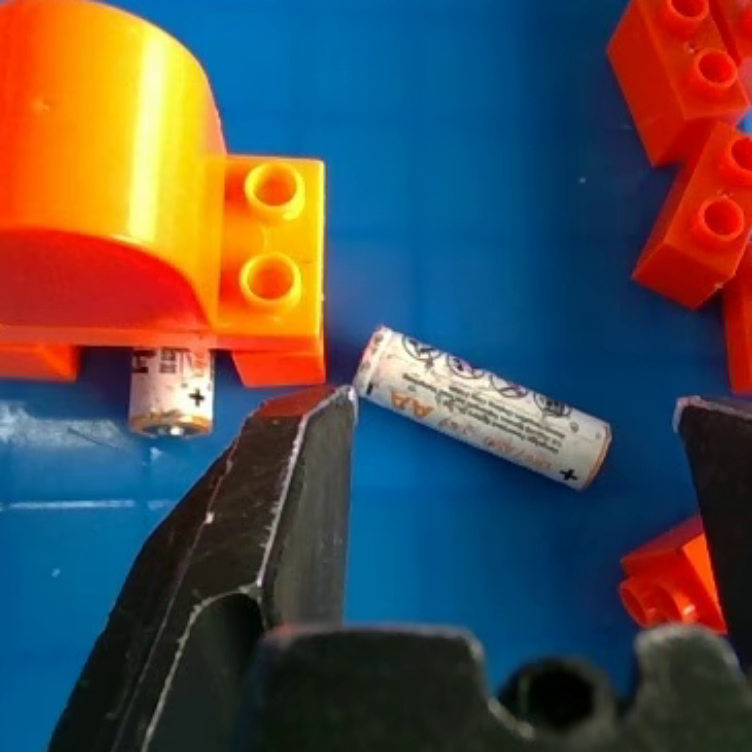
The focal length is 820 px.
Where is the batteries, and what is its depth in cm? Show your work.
Pixel: (485, 408)
Opposite edges: (364, 358), (604, 462)
Size in pixels = sqrt((604 - 364)^2 + (462 - 358)^2) = 262 px
Physical size: about 4.7 cm
Depth = focal length * physical size / size in pixels = 820 * 4.7 / 262 = 14.7 cm
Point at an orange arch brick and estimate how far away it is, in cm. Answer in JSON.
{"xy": [79, 163], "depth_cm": 9.6}
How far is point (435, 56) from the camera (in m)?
0.180
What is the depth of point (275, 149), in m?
0.167
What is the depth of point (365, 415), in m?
0.153
